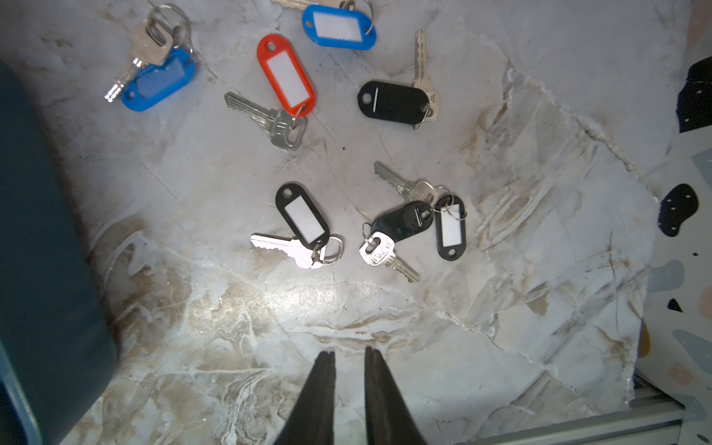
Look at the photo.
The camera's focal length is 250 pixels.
### To help someone find the black-tagged key at [394, 102], should I tell them to look right of the red-tagged key at [285, 75] in the image?
yes

### If image x increased to the left instead, would the x of the red-tagged key at [285, 75] minus the x of the black-tagged key at [394, 102] be negative or positive?
positive

